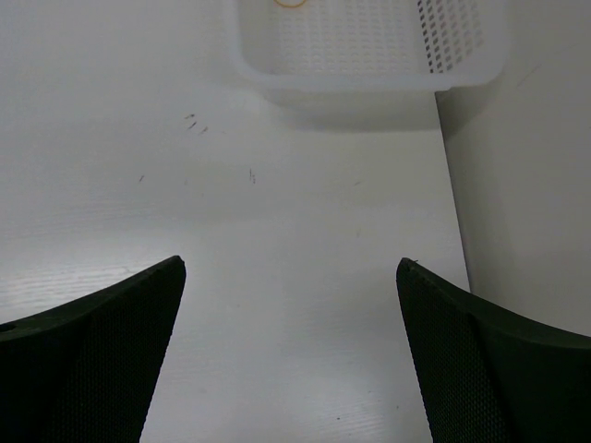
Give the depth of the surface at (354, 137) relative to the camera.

421 mm.

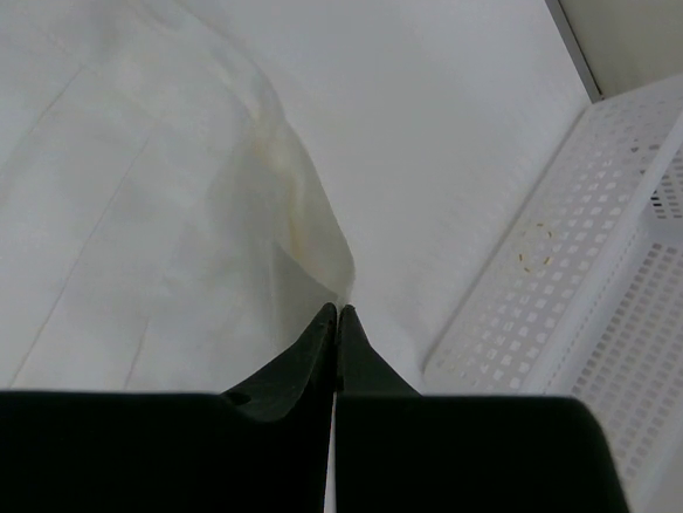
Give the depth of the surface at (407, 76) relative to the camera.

281 mm.

